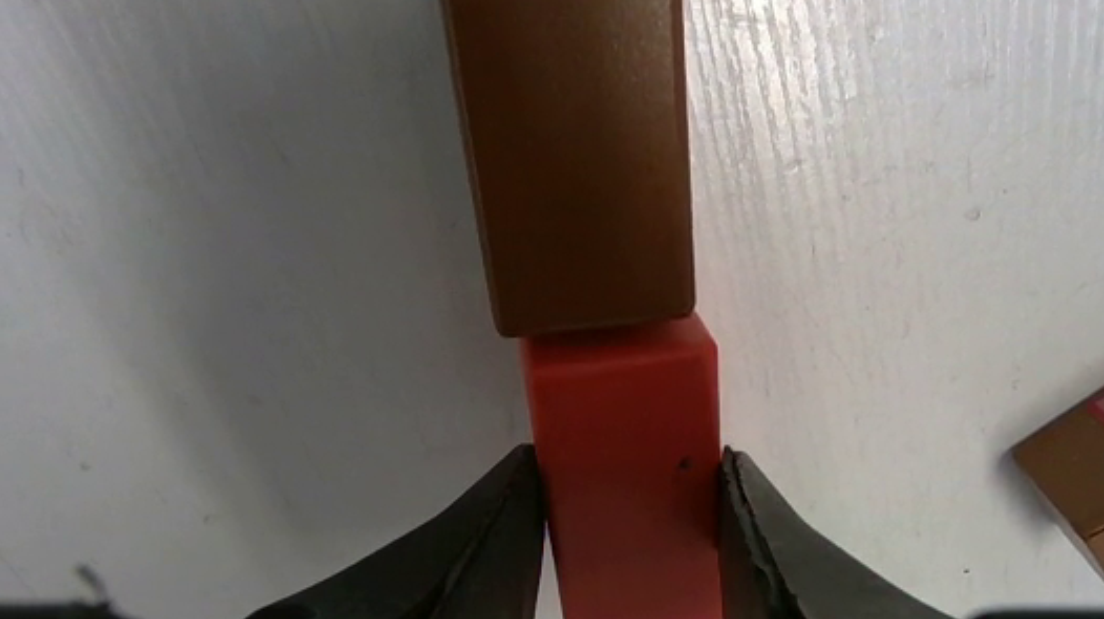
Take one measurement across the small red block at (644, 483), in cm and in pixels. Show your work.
Actual span ≈ 2.7 cm
Edge pixels: (548, 497), (717, 473)
Span in pixels = √((717 - 548)² + (497 - 473)²) = 171 px
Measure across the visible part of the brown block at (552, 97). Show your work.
Actual span ≈ 2.9 cm
Edge pixels: (458, 104), (682, 89)
Span in pixels = √((682 - 458)² + (104 - 89)²) = 225 px
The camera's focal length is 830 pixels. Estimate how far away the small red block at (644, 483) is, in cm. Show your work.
Depth = focal length · actual span / span in pixels = 830 · 2.7 / 171 = 13.1 cm
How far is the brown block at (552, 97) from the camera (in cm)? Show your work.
Depth = focal length · actual span / span in pixels = 830 · 2.9 / 225 = 10.7 cm
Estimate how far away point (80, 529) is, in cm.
15.8
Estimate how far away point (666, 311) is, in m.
0.12
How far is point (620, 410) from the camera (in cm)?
12.5
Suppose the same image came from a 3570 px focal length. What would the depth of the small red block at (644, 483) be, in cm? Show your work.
Depth = focal length · actual span / span in pixels = 3570 · 2.7 / 171 = 56.4 cm
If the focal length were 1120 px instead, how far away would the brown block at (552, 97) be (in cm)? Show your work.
Depth = focal length · actual span / span in pixels = 1120 · 2.9 / 225 = 14.4 cm
